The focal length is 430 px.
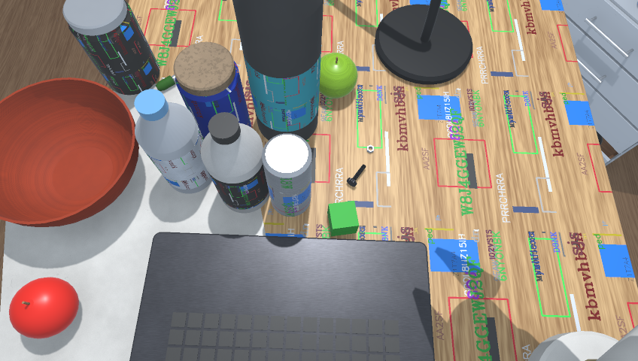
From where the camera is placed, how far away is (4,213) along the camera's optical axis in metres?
0.489

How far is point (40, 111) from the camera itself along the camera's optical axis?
560 mm

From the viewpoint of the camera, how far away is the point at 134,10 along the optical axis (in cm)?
69.3

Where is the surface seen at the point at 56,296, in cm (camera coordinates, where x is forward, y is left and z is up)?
(46.2, 28.4, -12.6)

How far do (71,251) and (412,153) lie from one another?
465 millimetres

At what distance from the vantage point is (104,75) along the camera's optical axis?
1.929 ft

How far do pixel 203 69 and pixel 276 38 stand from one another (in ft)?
0.363

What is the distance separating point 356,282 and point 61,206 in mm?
389

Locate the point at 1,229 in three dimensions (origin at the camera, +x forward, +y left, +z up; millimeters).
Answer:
(1454, 1083, -165)

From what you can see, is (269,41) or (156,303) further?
(156,303)

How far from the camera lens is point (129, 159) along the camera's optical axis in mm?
496

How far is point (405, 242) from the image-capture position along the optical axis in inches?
21.19

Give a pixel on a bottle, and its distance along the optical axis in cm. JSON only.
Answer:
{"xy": [235, 163], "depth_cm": 44.5}

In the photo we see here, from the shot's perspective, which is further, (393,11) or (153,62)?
(393,11)

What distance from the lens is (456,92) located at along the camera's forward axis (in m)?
0.646

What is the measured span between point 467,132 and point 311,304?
0.332 metres

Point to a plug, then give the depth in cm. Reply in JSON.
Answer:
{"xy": [165, 83], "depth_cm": 62.2}

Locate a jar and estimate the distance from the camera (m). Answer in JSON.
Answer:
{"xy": [113, 43], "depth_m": 0.529}

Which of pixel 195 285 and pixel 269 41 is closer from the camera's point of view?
pixel 269 41

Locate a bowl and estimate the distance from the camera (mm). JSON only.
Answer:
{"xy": [63, 152], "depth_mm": 582}

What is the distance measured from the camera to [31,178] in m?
0.557
